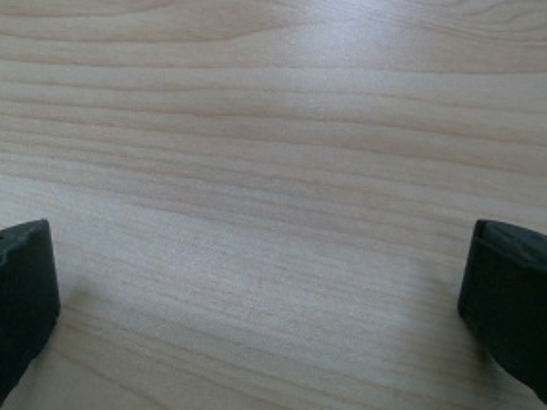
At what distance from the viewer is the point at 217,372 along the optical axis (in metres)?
0.089

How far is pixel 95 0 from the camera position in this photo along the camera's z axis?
139 millimetres

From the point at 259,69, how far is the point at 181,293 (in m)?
0.074

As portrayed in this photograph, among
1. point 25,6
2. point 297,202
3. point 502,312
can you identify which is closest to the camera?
point 502,312

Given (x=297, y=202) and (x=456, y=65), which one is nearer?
(x=297, y=202)

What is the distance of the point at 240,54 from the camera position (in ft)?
0.435

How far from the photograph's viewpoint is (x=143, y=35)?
0.133 metres

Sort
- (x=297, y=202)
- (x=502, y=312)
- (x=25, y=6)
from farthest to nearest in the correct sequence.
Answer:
1. (x=25, y=6)
2. (x=297, y=202)
3. (x=502, y=312)

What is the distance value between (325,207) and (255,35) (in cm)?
6.6

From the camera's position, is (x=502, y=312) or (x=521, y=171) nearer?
(x=502, y=312)

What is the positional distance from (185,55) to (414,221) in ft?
0.279

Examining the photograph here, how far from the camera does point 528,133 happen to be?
0.423ft

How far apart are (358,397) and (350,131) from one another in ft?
0.230

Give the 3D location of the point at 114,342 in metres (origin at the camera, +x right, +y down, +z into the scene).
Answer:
(-0.036, 0.031, 0.089)

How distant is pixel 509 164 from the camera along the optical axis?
0.123 meters

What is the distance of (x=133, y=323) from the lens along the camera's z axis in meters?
0.091

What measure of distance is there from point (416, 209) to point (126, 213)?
0.249ft

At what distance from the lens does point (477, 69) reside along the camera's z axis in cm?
13.9

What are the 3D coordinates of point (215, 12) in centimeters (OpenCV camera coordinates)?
(-2.0, -6.6, 14.1)

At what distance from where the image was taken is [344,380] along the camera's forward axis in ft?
0.300

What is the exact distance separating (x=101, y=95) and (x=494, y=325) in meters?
0.115

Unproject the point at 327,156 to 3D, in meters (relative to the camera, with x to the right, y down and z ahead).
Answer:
(0.015, -0.013, 0.118)

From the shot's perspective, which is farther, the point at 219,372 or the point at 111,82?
the point at 111,82
